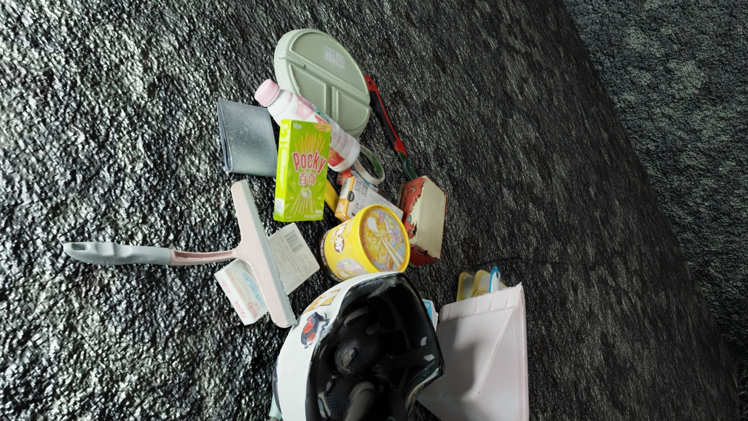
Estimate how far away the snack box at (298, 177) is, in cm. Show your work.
Edge pixels: (304, 121), (295, 222)
Physical size: about 15.8 cm
Size in pixels = sqrt((304 - 295)^2 + (222 - 121)^2) = 101 px
Focal length: about 540 px
Depth = focal length * physical size / size in pixels = 540 * 15.8 / 101 = 84.5 cm
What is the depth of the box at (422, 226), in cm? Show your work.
Edge pixels: (416, 177), (434, 262)
Physical size: about 17.0 cm
Size in pixels = sqrt((434 - 416)^2 + (262 - 177)^2) = 87 px
Depth = focal length * physical size / size in pixels = 540 * 17.0 / 87 = 105.5 cm
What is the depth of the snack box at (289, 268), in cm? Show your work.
Edge pixels: (229, 301), (309, 247)
Physical size: about 14.0 cm
Size in pixels = sqrt((309 - 229)^2 + (301 - 247)^2) = 97 px
Depth = focal length * physical size / size in pixels = 540 * 14.0 / 97 = 77.9 cm
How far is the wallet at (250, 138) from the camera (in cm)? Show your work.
Edge pixels: (243, 103), (253, 175)
Physical size: about 11.2 cm
Size in pixels = sqrt((253 - 243)^2 + (175 - 103)^2) = 73 px
Depth = focal length * physical size / size in pixels = 540 * 11.2 / 73 = 82.8 cm
